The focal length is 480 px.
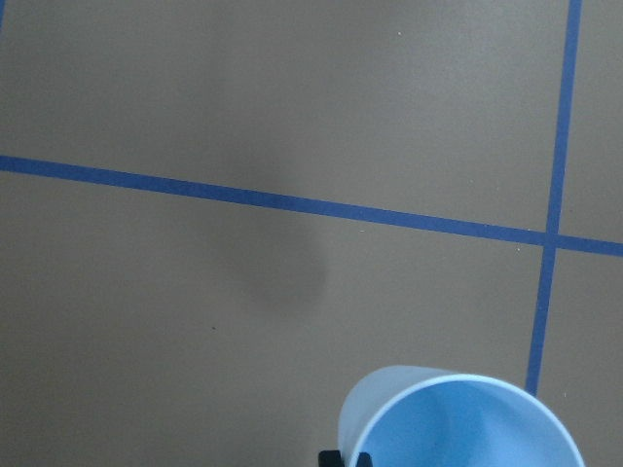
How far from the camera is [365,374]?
0.34 meters

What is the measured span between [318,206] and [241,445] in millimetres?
172

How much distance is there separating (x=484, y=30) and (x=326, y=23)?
115 mm

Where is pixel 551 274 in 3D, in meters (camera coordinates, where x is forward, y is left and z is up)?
(0.352, -0.147, -0.030)

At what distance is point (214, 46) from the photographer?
32.4 centimetres

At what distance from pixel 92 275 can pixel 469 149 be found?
0.27 metres

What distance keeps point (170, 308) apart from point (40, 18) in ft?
0.69

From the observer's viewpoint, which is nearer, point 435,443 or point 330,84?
point 435,443

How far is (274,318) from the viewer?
0.33 meters

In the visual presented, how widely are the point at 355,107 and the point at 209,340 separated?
0.621ft

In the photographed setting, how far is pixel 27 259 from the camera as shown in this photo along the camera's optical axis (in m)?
0.31

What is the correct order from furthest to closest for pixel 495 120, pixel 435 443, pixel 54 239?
pixel 495 120, pixel 54 239, pixel 435 443

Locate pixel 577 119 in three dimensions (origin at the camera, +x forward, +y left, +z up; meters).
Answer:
(0.355, -0.168, 0.086)

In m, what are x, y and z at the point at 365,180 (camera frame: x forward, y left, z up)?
(0.336, -0.008, 0.038)

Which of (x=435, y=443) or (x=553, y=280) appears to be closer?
(x=435, y=443)

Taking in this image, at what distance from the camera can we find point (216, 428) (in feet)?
1.06

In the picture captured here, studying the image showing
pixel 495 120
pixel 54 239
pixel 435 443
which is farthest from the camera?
pixel 495 120

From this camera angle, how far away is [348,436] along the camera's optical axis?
196 mm

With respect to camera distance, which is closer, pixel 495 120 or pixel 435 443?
pixel 435 443

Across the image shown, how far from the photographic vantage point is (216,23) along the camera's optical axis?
12.75 inches

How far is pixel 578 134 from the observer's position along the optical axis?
355 mm

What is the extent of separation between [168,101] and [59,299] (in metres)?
0.15

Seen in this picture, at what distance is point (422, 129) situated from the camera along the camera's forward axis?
34.0cm
